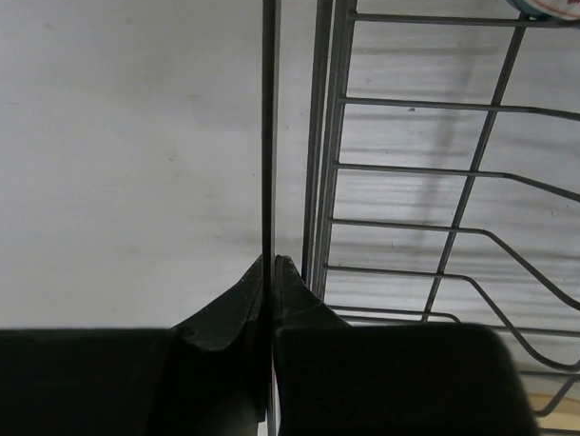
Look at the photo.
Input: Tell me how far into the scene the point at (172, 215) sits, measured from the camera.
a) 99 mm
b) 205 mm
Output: b) 205 mm
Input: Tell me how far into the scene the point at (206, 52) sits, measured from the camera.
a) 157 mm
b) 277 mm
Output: a) 157 mm
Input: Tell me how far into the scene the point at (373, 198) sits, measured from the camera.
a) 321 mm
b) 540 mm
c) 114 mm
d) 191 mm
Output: d) 191 mm
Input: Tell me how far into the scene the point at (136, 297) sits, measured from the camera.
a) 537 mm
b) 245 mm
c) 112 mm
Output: b) 245 mm
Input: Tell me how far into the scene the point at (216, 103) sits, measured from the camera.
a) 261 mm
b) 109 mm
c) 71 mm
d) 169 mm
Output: d) 169 mm
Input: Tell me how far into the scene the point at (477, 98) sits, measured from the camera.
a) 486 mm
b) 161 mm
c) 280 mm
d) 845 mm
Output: b) 161 mm
